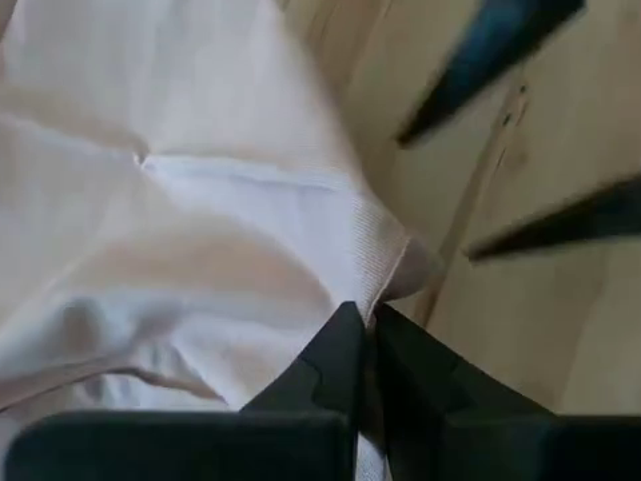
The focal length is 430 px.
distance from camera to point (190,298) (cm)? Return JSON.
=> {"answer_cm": 18.9}
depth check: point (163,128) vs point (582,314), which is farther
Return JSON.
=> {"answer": "point (582,314)"}
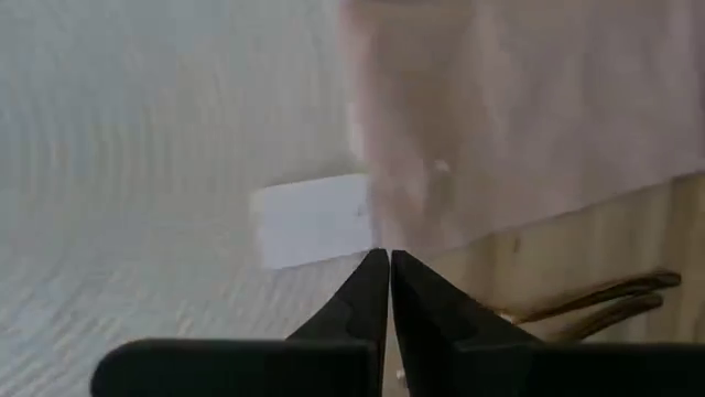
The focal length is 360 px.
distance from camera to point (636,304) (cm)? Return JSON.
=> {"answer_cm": 23.3}
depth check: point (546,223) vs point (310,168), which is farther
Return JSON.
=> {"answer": "point (546,223)"}
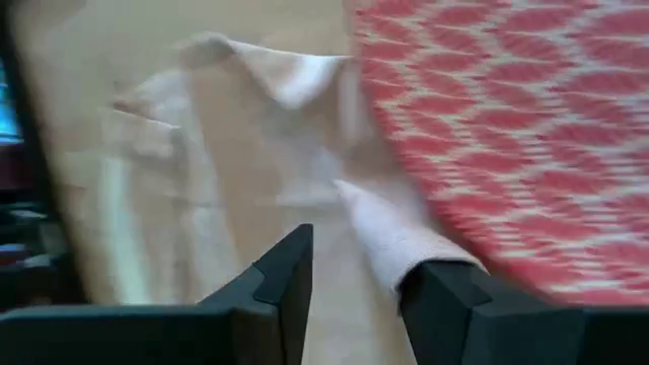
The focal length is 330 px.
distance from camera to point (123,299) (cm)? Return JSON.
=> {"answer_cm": 42.2}
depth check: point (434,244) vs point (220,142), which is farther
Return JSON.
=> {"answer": "point (220,142)"}
